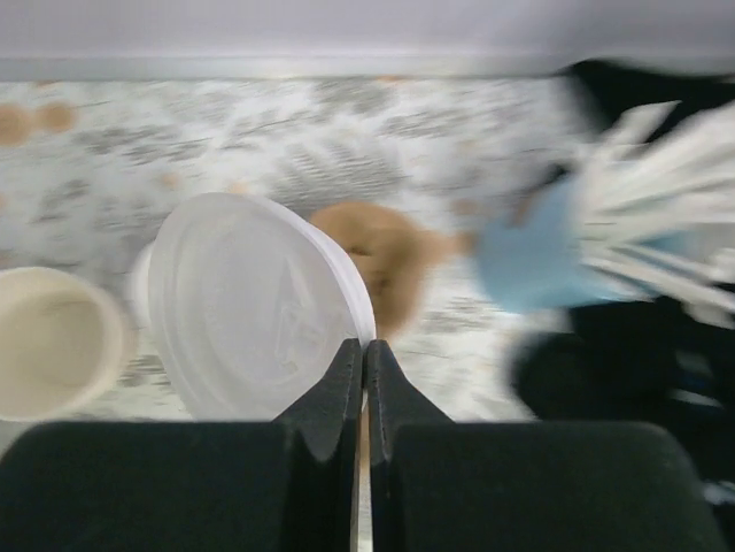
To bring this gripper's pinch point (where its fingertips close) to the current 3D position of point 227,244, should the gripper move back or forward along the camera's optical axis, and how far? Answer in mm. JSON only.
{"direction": "forward", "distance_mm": 20}

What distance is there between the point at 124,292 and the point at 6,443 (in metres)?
0.143

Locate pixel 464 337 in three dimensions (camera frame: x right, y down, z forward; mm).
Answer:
(99, 63, 503)

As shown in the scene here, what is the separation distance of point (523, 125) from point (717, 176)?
204mm

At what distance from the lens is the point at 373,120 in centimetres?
51.5

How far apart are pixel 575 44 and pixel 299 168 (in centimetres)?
36.4

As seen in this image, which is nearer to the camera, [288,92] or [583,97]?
[288,92]

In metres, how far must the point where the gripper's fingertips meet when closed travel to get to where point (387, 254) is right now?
0.272

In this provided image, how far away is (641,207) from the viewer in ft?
1.261

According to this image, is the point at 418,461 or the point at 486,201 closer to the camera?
the point at 418,461

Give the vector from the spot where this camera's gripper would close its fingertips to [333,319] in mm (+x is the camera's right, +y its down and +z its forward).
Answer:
(-11, -7, 9)

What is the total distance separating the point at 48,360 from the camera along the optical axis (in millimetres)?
383

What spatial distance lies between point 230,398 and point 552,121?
0.530m

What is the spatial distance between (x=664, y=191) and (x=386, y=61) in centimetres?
30.3

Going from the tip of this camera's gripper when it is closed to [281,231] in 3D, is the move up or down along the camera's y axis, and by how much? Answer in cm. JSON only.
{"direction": "up", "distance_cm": 3.4}

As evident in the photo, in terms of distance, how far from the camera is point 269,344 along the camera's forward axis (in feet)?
0.574

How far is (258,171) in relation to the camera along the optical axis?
1.553 ft

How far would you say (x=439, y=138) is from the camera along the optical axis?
53.3 centimetres

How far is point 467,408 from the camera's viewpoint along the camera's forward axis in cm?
49.1

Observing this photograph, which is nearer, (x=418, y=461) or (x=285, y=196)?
(x=418, y=461)

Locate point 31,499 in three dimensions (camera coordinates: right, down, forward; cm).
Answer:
(-2.1, 1.4, 3.1)

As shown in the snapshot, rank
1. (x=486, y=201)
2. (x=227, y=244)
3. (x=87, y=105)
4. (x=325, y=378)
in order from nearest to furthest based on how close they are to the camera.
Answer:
(x=325, y=378) → (x=227, y=244) → (x=87, y=105) → (x=486, y=201)

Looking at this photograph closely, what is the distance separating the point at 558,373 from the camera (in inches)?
18.64

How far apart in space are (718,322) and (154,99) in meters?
0.566

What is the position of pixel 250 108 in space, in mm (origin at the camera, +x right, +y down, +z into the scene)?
(-113, -162, 482)

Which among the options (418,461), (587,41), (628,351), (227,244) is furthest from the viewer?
(587,41)

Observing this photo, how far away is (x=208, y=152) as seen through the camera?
46.4cm
